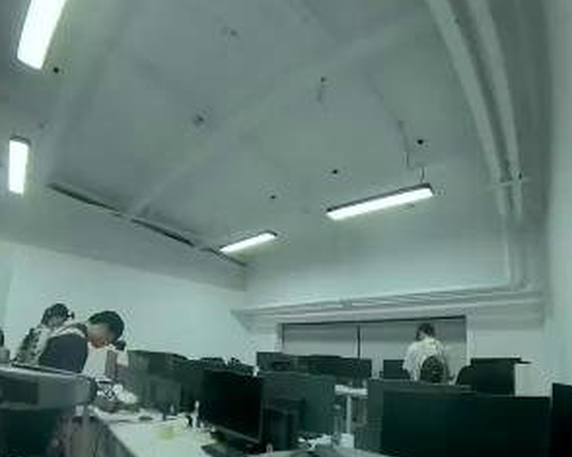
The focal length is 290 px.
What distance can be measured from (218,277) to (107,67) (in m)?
4.014

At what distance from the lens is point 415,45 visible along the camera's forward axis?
201.5cm

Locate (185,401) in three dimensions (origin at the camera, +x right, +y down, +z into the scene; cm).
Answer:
(-83.7, 133.2, 202.1)

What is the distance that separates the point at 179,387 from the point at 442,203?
144.82 inches

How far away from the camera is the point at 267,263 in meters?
5.731

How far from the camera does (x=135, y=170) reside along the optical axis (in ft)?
12.474

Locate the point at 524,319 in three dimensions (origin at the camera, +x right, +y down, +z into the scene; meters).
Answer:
(2.902, 0.977, 2.772)

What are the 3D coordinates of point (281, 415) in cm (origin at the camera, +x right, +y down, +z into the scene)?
(-4.3, 93.2, 128.2)

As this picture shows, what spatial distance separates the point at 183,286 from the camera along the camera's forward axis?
4.997m

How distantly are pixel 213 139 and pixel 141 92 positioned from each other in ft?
2.700

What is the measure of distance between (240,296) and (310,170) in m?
3.292

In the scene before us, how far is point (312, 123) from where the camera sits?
9.634 ft

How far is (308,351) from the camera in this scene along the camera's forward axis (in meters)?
4.904

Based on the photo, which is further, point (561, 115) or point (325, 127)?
point (325, 127)

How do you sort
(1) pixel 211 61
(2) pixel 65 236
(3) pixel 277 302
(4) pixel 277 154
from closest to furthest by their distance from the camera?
1. (1) pixel 211 61
2. (4) pixel 277 154
3. (2) pixel 65 236
4. (3) pixel 277 302

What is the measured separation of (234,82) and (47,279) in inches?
134.65

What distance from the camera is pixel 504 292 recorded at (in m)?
2.887

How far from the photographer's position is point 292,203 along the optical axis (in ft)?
14.044

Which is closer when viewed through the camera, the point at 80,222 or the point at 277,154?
the point at 277,154

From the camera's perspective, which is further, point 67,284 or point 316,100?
point 67,284

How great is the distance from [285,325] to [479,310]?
3.514 meters

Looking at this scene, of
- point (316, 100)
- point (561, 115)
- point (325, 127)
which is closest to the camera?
point (561, 115)

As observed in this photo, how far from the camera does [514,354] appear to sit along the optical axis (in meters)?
2.678
